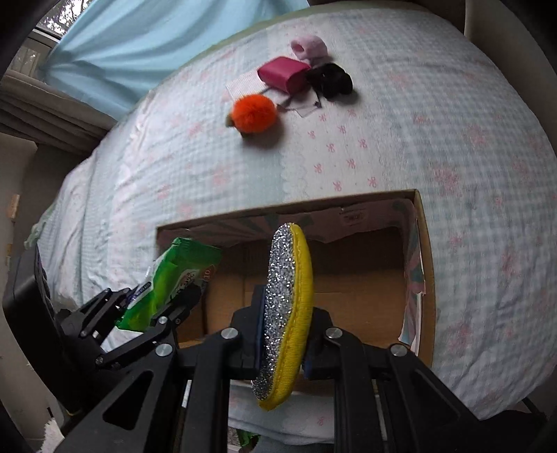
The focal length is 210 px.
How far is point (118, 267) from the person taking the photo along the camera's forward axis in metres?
0.468

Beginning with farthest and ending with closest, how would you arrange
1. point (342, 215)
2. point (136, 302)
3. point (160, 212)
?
point (160, 212) > point (342, 215) > point (136, 302)

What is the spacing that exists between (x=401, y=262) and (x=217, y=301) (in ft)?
0.863

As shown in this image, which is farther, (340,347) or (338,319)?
(338,319)

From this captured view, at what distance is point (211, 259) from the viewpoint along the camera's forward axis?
167 millimetres

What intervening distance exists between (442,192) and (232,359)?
28.7cm

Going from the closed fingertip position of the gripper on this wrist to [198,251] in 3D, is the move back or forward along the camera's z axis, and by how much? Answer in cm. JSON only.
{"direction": "forward", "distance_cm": 2.7}

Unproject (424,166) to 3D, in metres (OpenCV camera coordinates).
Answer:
(0.193, -0.095, 0.222)

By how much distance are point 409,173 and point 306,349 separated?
10.10 inches

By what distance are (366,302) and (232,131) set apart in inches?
14.24

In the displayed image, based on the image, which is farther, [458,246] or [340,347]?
[458,246]

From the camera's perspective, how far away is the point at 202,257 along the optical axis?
0.522 ft

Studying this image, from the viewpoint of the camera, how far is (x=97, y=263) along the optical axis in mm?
549

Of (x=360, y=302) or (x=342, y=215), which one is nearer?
(x=342, y=215)

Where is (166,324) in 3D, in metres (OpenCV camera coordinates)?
(-0.080, 0.061, 0.127)

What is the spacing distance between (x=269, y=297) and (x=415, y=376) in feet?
0.235

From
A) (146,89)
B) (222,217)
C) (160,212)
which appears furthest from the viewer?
(146,89)

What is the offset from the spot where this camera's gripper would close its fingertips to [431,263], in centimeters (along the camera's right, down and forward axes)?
(11.4, -1.7, 0.0)

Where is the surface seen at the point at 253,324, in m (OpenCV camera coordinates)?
(-0.011, 0.038, 0.088)

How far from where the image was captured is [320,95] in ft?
0.977

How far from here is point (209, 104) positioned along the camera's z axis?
1.337 feet

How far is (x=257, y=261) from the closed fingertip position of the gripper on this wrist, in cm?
16.8

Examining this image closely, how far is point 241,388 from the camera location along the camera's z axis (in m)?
0.274

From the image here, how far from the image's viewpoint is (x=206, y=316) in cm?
31.3

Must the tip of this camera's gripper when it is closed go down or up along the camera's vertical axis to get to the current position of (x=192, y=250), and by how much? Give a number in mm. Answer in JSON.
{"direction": "up", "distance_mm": 27}

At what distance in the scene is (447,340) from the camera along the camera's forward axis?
0.579ft

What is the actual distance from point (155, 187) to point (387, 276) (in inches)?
19.56
